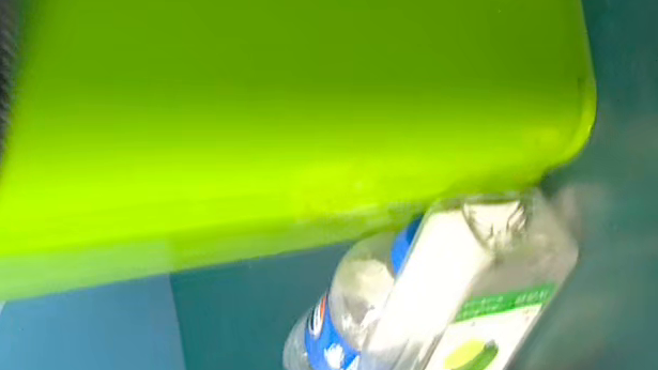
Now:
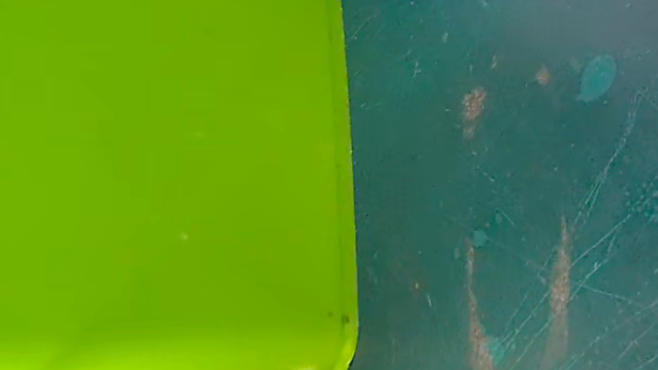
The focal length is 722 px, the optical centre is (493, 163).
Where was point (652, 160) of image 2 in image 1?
out of view
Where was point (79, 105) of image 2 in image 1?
out of view
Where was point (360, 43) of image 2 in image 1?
out of view
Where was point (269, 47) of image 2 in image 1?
out of view
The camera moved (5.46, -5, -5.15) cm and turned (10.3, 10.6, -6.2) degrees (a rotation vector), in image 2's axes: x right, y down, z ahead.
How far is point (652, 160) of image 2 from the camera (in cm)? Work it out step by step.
In image 1: out of view, so can't triangulate
Depth by eye ≈ 27.4 cm
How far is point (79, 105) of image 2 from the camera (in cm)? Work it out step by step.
In image 1: out of view, so can't triangulate
Depth by eye ≈ 28.3 cm
